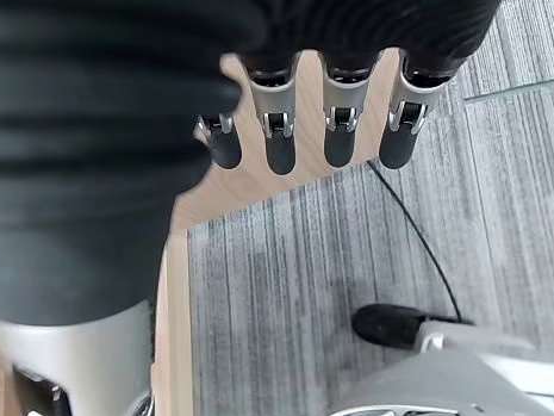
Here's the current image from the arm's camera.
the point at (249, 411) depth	603 millimeters
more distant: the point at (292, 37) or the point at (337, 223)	The point at (337, 223)
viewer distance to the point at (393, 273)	594 millimeters
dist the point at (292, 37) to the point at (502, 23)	713 millimeters
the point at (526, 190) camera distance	569 millimeters
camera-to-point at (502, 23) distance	641 millimeters
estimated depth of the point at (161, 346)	612 millimeters
